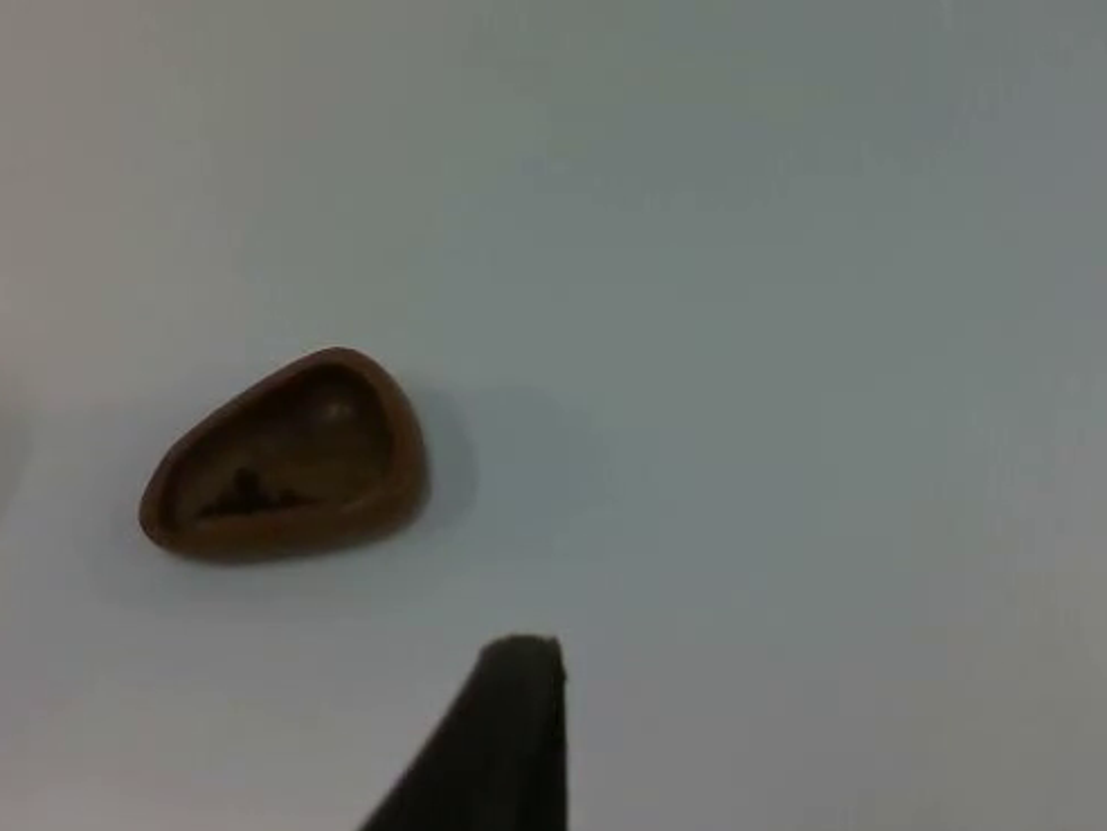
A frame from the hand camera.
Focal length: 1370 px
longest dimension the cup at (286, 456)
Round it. Roughly 0.09 meters.
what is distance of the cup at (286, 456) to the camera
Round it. The camera is 0.48 meters from the cup at (286, 456).
